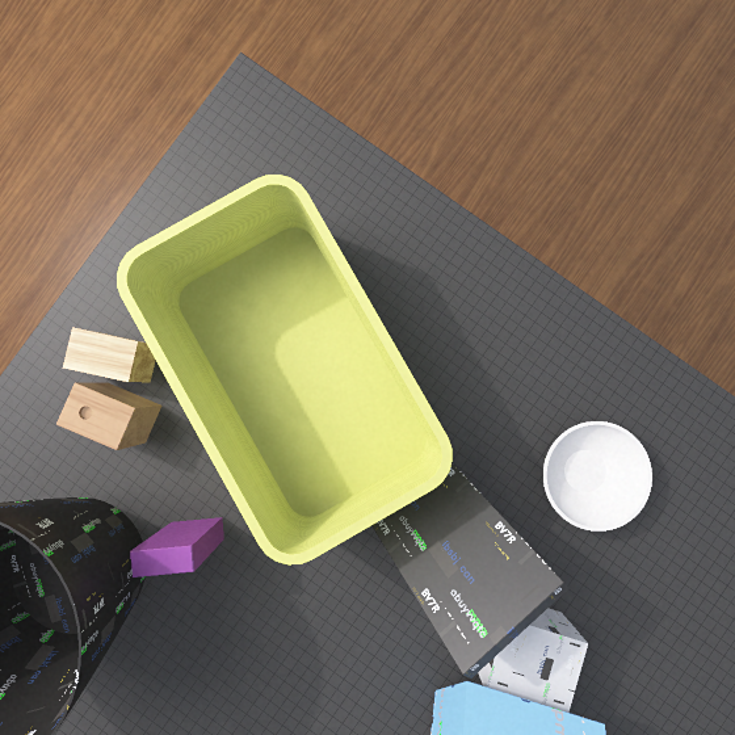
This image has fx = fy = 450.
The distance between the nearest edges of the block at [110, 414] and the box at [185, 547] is 84 millimeters.
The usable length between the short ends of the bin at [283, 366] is 267 millimeters.
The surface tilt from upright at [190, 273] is 1 deg.
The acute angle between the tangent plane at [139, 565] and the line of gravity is 90 deg.
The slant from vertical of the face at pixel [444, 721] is 0 deg.
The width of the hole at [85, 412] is 12 millimeters.
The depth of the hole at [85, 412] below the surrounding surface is 4 millimeters.
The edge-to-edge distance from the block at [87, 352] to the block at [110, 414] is 9 millimeters.
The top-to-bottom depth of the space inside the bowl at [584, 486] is 25 millimeters.
